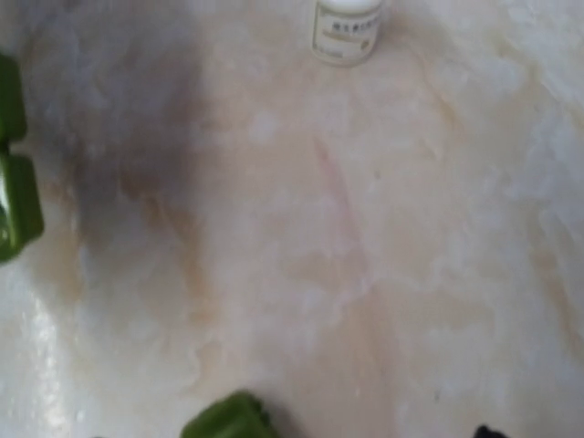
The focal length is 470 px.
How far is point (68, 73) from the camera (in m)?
0.212
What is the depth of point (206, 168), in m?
0.192
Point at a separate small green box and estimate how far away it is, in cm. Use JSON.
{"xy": [21, 216], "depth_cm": 11.3}
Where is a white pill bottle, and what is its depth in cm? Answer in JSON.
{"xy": [345, 25], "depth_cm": 18.9}
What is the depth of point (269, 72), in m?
0.212
